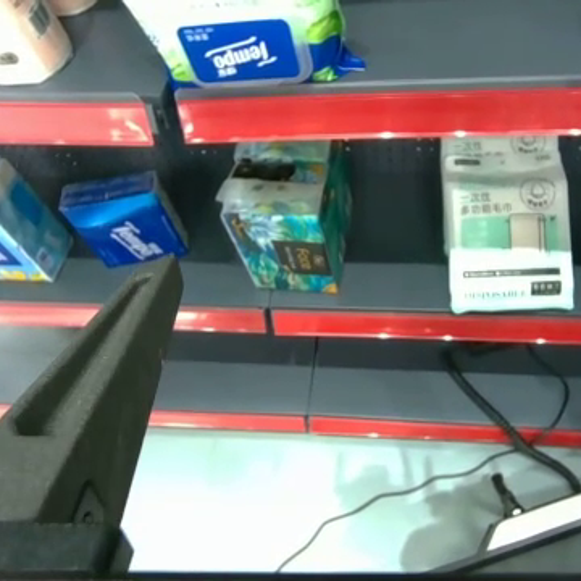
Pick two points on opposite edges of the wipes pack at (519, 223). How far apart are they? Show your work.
Physical size ≈ 17.2 cm
Edge pixels: (445, 226), (568, 222)
Size in pixels = √((568 - 445)² + (226 - 222)²) = 123 px
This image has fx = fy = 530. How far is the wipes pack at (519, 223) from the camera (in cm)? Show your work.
Depth = focal length × physical size / size in pixels = 530 × 17.2 / 123 = 74.1 cm
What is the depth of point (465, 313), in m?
0.76
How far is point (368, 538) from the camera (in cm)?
112.2
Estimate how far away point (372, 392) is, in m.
1.08
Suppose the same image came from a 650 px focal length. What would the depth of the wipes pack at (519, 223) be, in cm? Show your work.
Depth = focal length × physical size / size in pixels = 650 × 17.2 / 123 = 90.9 cm
